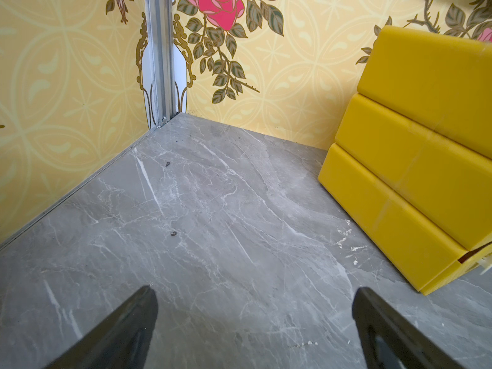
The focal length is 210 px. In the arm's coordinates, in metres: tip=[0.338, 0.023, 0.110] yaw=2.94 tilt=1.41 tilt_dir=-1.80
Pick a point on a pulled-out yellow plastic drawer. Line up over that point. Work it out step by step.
Pulled-out yellow plastic drawer: pixel (478, 199)
Where the gripper would land: below the picture
Error right in the picture ≈ 0.202 m
Error up in the picture ≈ 0.091 m
Picture right, in the arm's axes = (cos(yaw), sin(yaw)) = (cos(2.94), sin(2.94)) = (-0.980, 0.200)
Picture up, in the arm's axes = (-sin(yaw), cos(yaw)) = (-0.200, -0.980)
Move = error right × picture right + error up × picture up = 0.202 × (-0.980, 0.200) + 0.091 × (-0.200, -0.980) = (-0.216, -0.049) m
New position = tip + move = (0.338, 0.023) + (-0.216, -0.049) = (0.122, -0.026) m
Length of the move = √((-0.216)² + (-0.049)²) = 0.221 m
Lined up before the move (within 0.02 m)? 0.221 ≥ 0.02, so no
